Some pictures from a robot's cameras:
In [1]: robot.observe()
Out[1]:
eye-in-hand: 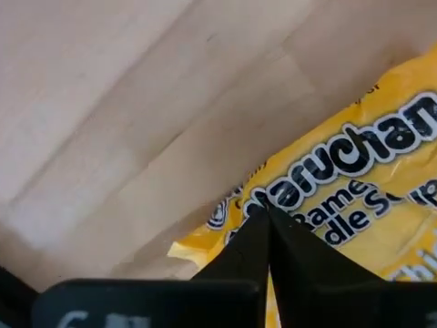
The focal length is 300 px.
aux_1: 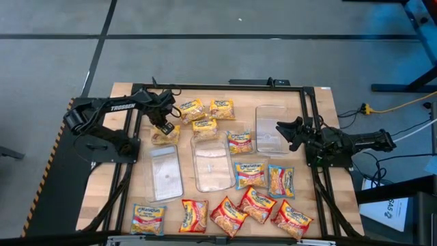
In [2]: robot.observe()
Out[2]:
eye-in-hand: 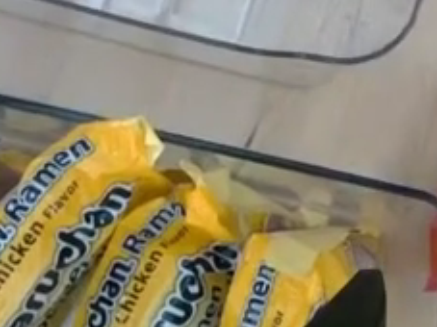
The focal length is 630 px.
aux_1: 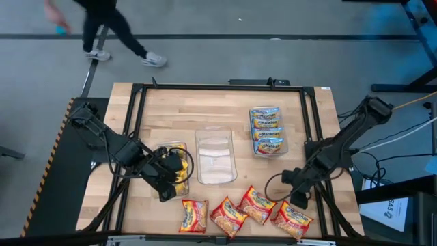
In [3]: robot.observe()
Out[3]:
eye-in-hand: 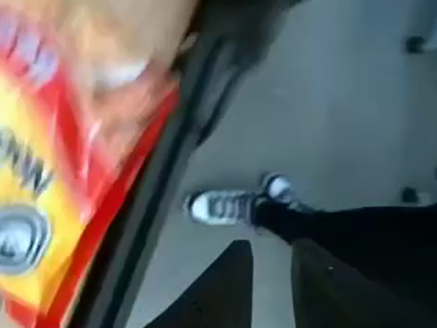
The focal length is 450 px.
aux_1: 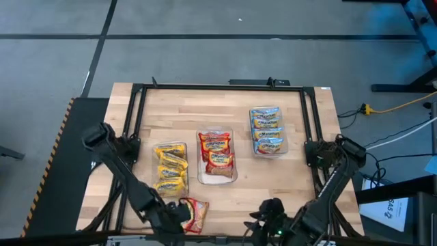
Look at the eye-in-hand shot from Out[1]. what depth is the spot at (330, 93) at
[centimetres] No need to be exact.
11
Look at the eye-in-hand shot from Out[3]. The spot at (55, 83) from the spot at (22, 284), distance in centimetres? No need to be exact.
7
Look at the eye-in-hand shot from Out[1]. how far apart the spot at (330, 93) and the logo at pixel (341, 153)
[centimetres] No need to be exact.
3
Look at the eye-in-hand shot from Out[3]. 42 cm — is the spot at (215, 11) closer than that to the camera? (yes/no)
Yes
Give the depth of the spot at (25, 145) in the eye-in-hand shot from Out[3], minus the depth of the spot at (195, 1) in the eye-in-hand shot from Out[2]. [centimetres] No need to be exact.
-19
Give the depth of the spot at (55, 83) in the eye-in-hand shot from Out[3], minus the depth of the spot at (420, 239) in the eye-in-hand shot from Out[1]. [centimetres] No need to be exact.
5
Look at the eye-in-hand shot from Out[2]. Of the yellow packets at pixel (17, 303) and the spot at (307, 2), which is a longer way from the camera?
spot at (307, 2)
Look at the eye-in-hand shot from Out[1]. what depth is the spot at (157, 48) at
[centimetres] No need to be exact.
11
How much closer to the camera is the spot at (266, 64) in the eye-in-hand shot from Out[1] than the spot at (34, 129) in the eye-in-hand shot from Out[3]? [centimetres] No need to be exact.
3
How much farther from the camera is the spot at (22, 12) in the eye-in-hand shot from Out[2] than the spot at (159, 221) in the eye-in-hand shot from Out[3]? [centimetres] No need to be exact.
11
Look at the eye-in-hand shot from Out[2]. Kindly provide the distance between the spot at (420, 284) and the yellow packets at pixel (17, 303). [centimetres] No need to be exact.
20
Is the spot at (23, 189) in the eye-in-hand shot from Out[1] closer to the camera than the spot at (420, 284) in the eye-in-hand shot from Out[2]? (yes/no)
Yes
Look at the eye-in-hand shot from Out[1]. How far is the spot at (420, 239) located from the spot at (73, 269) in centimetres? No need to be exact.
15
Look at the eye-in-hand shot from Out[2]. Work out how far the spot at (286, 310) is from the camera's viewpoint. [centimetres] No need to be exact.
22
